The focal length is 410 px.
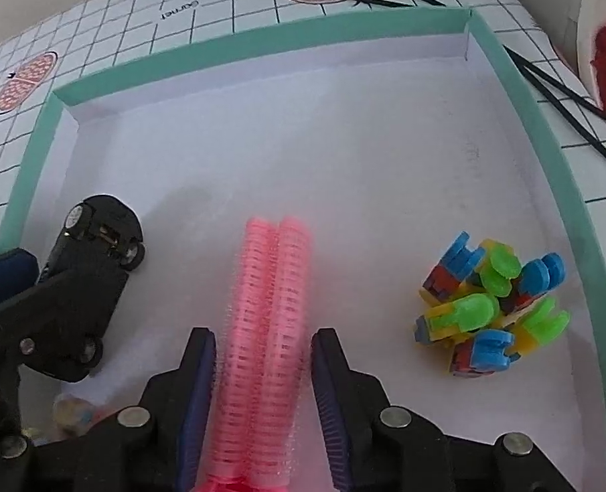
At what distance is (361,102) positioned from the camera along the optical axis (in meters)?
0.182

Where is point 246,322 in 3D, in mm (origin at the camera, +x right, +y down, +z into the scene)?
(-16, 22, 115)

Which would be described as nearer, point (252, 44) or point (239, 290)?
point (239, 290)

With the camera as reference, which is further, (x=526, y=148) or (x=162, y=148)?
(x=162, y=148)

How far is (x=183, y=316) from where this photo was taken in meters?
0.151

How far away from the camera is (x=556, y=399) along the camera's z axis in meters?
0.114

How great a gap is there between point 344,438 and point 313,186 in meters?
0.109

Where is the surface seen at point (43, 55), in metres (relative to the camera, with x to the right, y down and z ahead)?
(-0.221, -0.165, 0.277)

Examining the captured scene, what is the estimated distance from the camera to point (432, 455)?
0.069 metres

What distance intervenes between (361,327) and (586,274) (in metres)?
0.080

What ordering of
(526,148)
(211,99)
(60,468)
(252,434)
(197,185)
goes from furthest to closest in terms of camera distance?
(211,99)
(197,185)
(526,148)
(252,434)
(60,468)

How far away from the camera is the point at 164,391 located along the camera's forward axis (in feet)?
0.291

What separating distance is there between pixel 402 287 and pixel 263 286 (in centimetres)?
5.2

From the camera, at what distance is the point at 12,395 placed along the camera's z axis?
74mm

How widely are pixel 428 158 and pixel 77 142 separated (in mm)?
187

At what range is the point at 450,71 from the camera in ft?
0.599

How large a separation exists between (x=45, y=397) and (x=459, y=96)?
22.9 cm

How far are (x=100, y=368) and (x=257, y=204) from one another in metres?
0.093

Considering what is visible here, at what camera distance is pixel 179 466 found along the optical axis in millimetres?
69

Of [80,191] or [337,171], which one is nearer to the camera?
[337,171]

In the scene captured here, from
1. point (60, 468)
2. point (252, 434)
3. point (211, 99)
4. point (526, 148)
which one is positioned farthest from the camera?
point (211, 99)

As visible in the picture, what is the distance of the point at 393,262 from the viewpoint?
14.7cm

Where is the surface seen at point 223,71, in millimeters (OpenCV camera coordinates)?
(-39, -89, 195)
